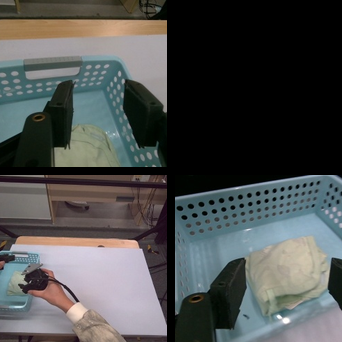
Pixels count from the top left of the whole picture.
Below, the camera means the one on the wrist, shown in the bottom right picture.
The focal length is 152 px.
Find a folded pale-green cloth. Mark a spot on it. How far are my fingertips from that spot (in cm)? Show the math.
Where the fingertips would meet: at (286, 267), depth ~ 11.2 cm
Folded pale-green cloth: at (287, 272), depth ~ 20.9 cm
Forward = object depth - fingertip depth = 20.9 - 11.2 = 9.7 cm
Right of the fingertips ~ 0.9 cm
Down from the fingertips ~ 1.2 cm
Straight-line distance = sqrt(forward**2 + right**2 + down**2) = sqrt(9.7**2 + 0.9**2 + 1.2**2) = 9.8 cm
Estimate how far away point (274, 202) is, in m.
0.273
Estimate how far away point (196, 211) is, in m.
0.230
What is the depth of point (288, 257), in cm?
22.9
